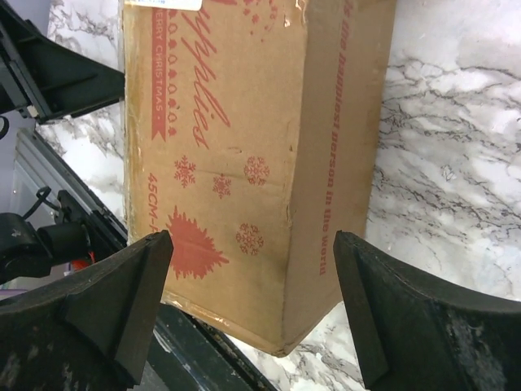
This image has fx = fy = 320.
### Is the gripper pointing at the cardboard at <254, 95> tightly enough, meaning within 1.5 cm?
No

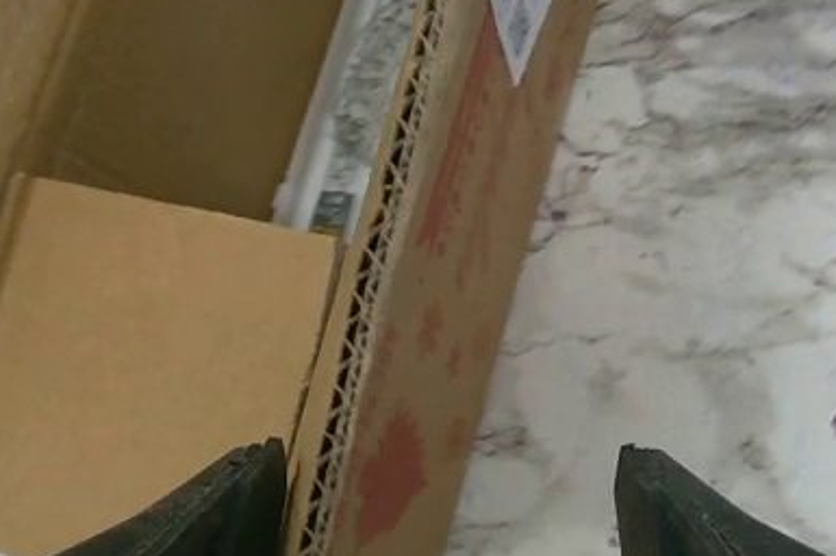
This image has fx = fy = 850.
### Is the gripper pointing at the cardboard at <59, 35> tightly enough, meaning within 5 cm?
No

